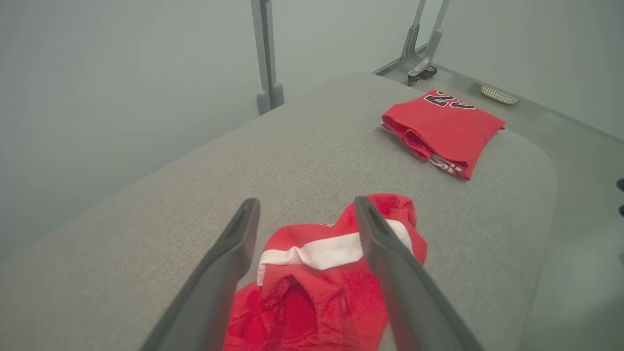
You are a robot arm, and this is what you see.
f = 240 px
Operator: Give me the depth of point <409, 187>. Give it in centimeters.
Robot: 34.1
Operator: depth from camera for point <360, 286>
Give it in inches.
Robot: 7.9
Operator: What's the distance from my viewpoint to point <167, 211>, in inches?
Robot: 12.2
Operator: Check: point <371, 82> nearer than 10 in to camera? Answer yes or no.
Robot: No.
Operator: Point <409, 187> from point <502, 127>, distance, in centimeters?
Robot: 27.2
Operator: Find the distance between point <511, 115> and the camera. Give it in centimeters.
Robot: 112.1
